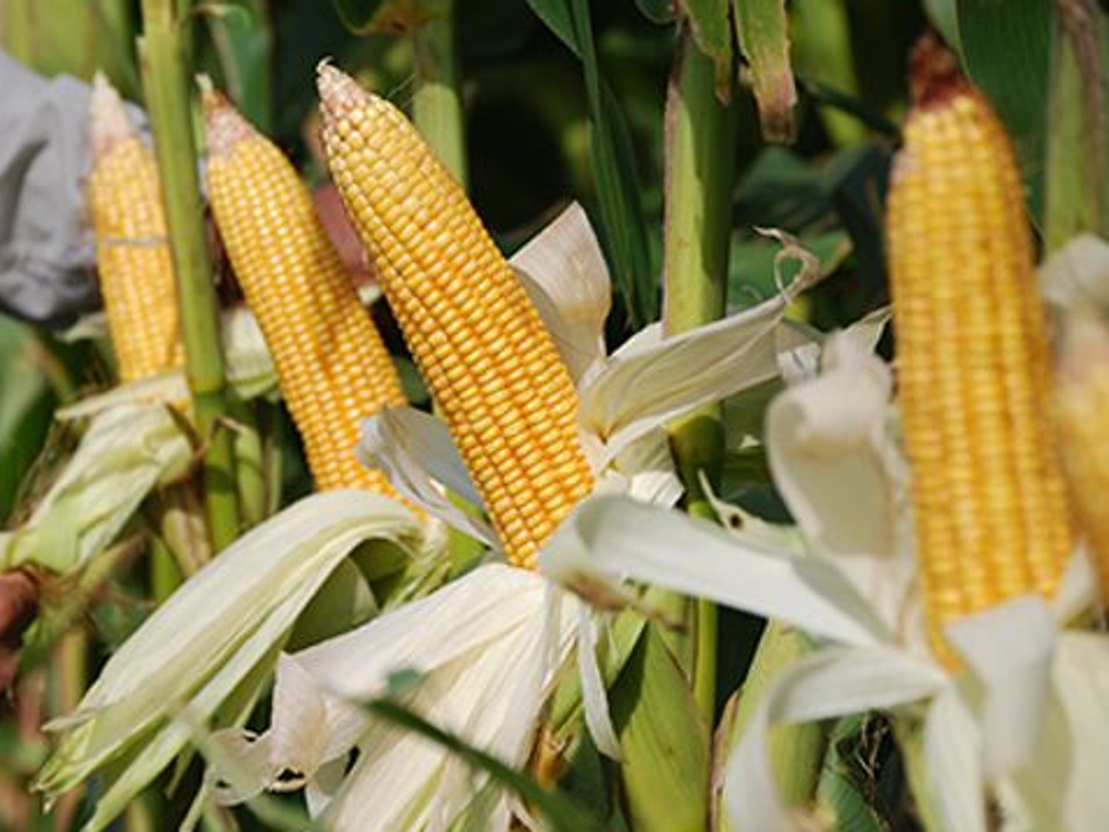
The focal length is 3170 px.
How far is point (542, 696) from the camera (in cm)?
108.3
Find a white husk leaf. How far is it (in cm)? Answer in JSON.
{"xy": [212, 644], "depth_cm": 122.0}
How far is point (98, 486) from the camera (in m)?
1.39
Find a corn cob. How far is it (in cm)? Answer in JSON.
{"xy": [972, 359], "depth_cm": 90.1}
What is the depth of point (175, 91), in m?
1.31
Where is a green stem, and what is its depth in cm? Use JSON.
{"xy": [696, 291], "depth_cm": 110.2}
